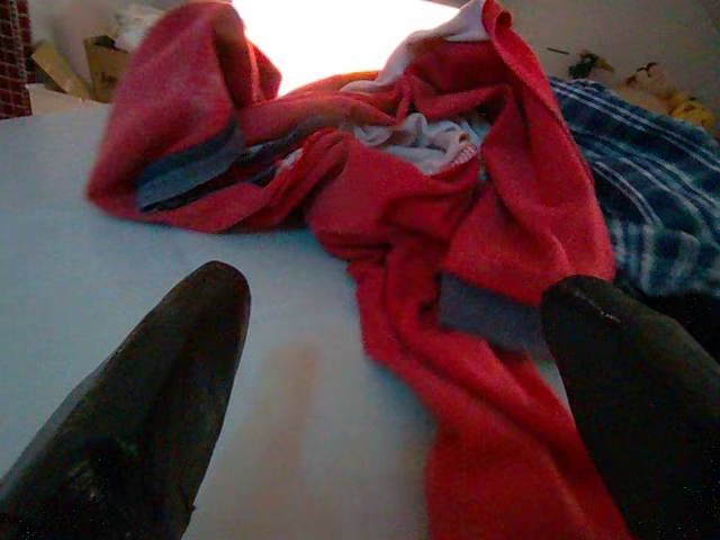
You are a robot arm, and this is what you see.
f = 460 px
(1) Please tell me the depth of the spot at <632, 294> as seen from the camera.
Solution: 212 mm
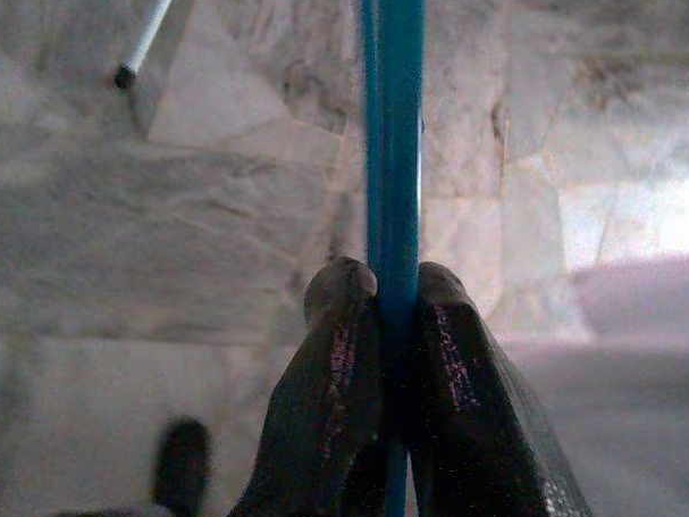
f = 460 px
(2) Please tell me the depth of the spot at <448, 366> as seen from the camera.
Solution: 63 mm
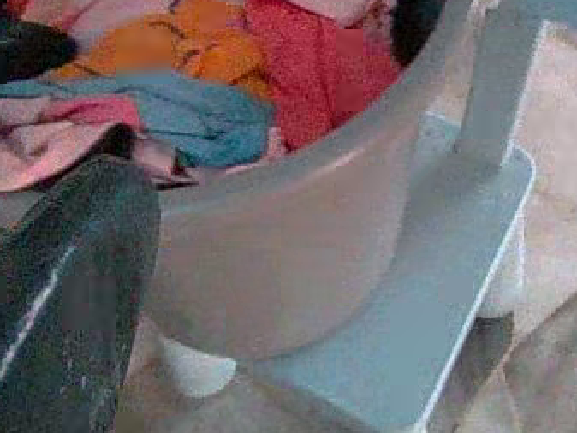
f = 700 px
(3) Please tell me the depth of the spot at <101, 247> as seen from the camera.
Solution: 82 mm
